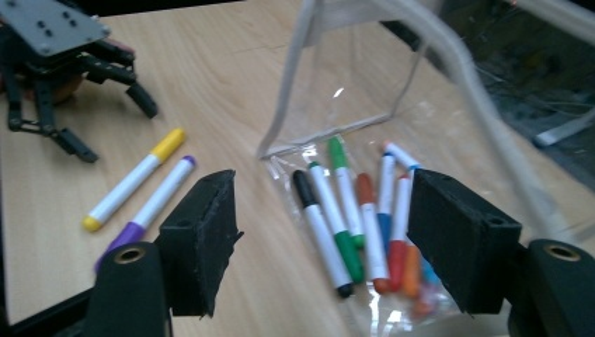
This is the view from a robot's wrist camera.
Tell me how far into the scene the point at 204,229 sits, measured from the camera. Reply in plain English. -> 2.8 in.
How far is the point at 292,191 away from the point at 452,311? Reply in plain English. -> Approximately 7.3 in.
Order the point at 571,289 and the point at 264,127 by distance to the camera: which is closest? Reply in plain English. -> Looks like the point at 571,289.
So is the point at 292,191 further from the camera than 7.3 in, would you say? Yes or no? -> yes
